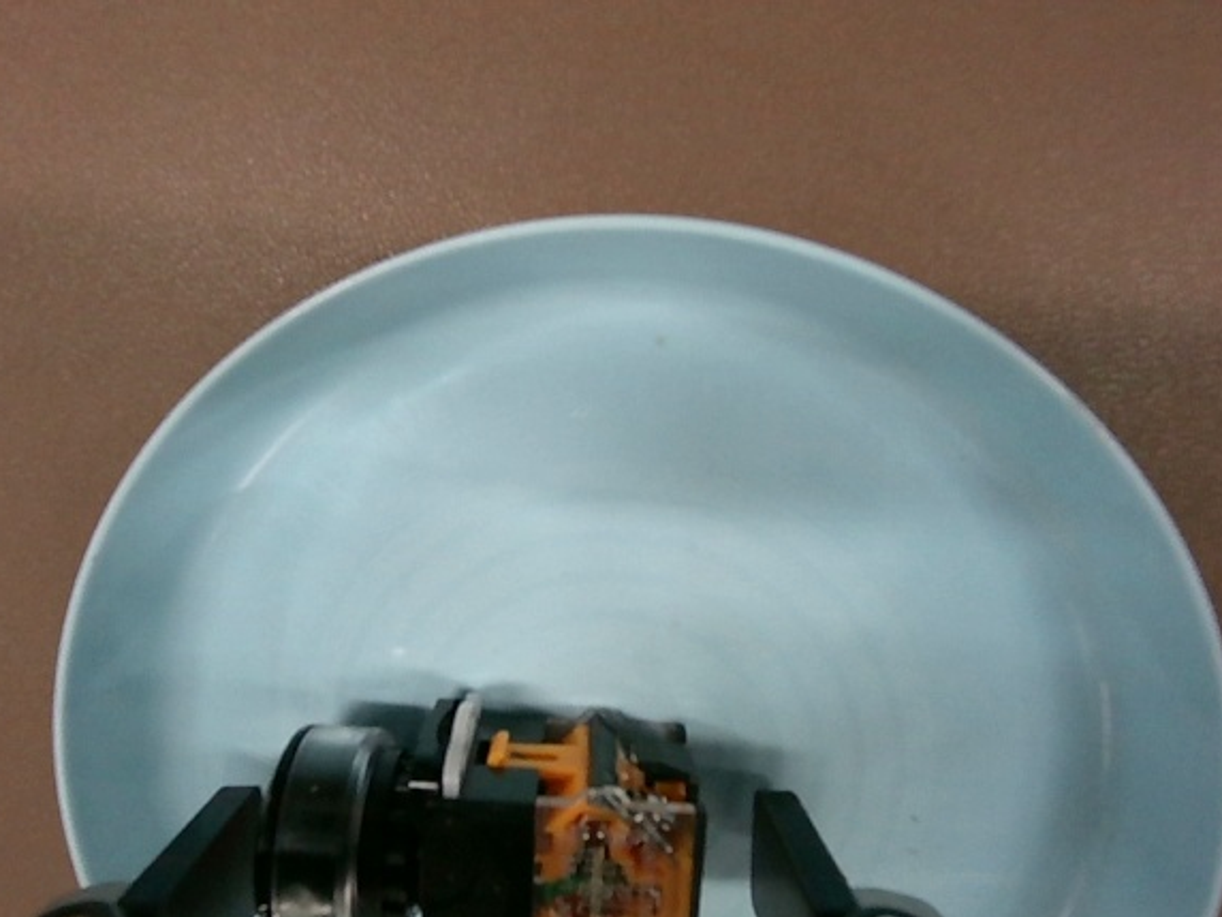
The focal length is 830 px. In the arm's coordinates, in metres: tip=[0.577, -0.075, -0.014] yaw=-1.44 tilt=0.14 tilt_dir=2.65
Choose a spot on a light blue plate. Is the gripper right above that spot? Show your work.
Light blue plate: pixel (618, 473)
Going straight down, the gripper lands at: (508, 835)
Offset right in the picture ≈ 0.023 m
Offset up in the picture ≈ 0.074 m
Picture right, in the arm's axes = (cos(yaw), sin(yaw)) = (cos(-1.44), sin(-1.44)) = (0.130, -0.991)
Picture up, in the arm's axes = (-sin(yaw), cos(yaw)) = (0.991, 0.130)
Move = offset right · picture right + offset up · picture up = 0.023 · (0.130, -0.991) + 0.074 · (0.991, 0.130) = (0.076, -0.013) m
Goal = tip + move = (0.577, -0.075) + (0.076, -0.013) = (0.653, -0.088) m
Length of the move = √(0.076² + (-0.013)²) = 0.077 m
Lined up (within 0.02 m)? 0.077 ≥ 0.02, so no
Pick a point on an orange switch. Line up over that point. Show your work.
Orange switch: pixel (513, 858)
Going straight down, the gripper lands at: (508, 835)
Offset right in the picture ≈ 0.008 m
Offset up in the picture ≈ 0.021 m, after correcting for the viewing angle (in raw pixels, the point is below the landing spot)
Picture right, in the arm's axes = (cos(yaw), sin(yaw)) = (cos(-1.44), sin(-1.44)) = (0.130, -0.991)
Picture up, in the arm's axes = (-sin(yaw), cos(yaw)) = (0.991, 0.130)
Move = offset right · picture right + offset up · picture up = 0.008 · (0.130, -0.991) + 0.021 · (0.991, 0.130) = (0.022, -0.005) m
Goal = tip + move = (0.577, -0.075) + (0.022, -0.005) = (0.599, -0.080) m
Length of the move = √(0.022² + (-0.005)²) = 0.023 m
Already lined up (within 0.02 m)? 0.023 ≥ 0.02, so no
